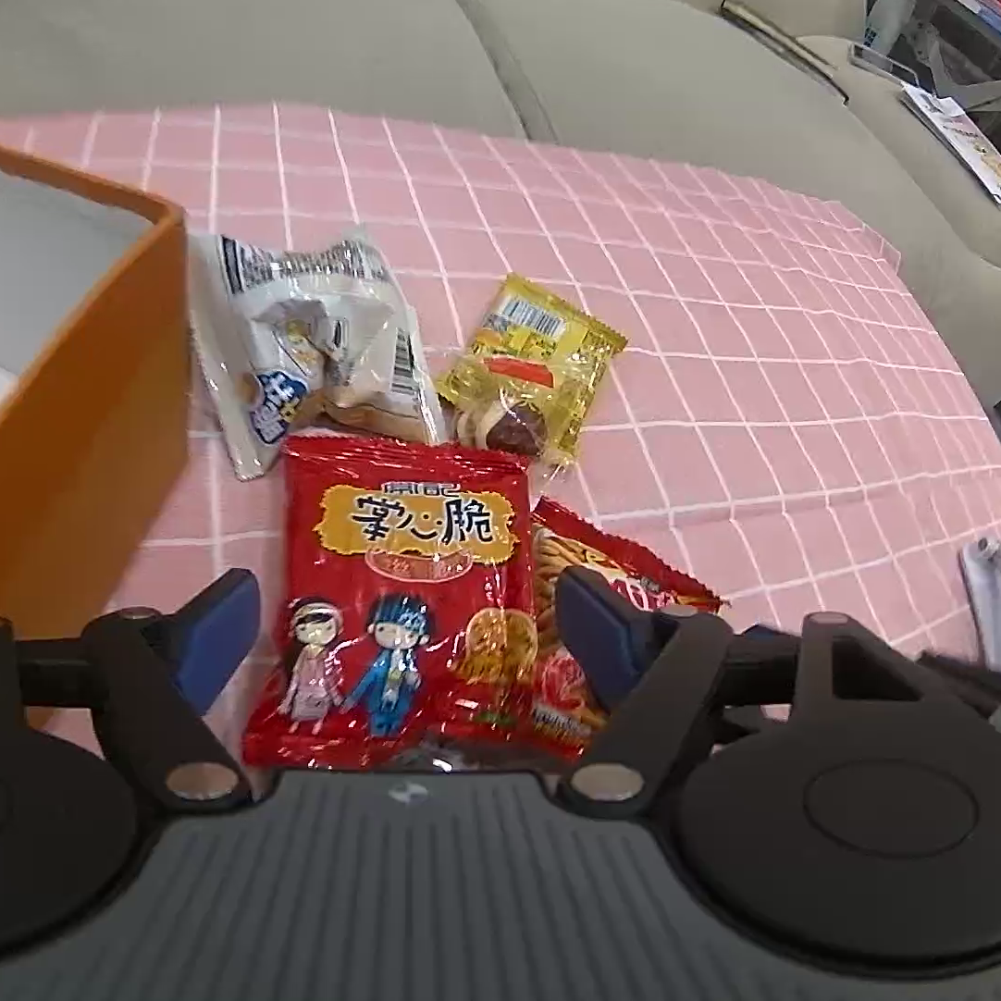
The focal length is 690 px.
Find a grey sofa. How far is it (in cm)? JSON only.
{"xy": [238, 10], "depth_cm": 50.7}
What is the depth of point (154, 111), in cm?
39.9
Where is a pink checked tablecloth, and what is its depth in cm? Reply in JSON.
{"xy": [729, 317], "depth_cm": 40.1}
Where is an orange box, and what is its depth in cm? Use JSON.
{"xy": [80, 446], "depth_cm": 15.8}
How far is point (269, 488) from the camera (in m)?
0.257
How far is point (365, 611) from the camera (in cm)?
19.9
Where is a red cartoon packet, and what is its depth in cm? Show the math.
Position in the image: (404, 587)
Opposite edges: (286, 596), (535, 632)
Apparent span = sqrt((535 - 286)^2 + (632 - 596)^2) = 252 px
Physical span ≈ 7.6 cm
Distance = focal length * physical span / apparent span = 690 * 7.6 / 252 = 20.8 cm
